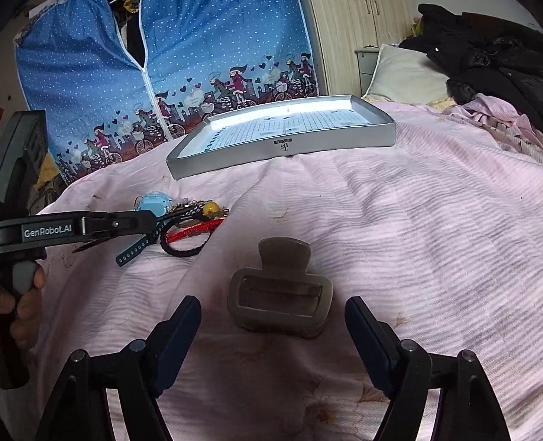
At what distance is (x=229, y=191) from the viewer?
0.914 ft

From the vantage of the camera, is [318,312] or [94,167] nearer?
[318,312]

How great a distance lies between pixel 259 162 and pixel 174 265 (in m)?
0.191

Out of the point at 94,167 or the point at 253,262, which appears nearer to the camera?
the point at 253,262

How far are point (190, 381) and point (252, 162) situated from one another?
11.01 inches

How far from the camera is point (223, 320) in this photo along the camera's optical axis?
137mm

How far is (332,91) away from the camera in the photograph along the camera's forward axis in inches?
42.58

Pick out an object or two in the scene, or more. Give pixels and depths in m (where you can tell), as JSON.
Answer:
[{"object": "blue fabric wardrobe", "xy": [165, 55]}, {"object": "silver tray", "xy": [336, 140], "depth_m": 0.289}]

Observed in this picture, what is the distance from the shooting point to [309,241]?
18.9cm

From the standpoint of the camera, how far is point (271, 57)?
0.857 m

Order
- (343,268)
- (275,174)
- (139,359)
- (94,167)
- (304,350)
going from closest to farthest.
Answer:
(139,359)
(304,350)
(343,268)
(275,174)
(94,167)

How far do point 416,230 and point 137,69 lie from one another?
116.8cm

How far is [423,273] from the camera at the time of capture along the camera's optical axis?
0.138 meters

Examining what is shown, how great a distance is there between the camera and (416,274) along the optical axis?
139mm

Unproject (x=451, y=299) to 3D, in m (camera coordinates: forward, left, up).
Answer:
(0.113, -0.123, -0.051)

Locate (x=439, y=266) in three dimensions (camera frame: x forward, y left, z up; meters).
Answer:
(0.133, -0.125, -0.031)

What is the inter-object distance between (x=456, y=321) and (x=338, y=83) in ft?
4.197

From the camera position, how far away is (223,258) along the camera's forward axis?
17.3 cm
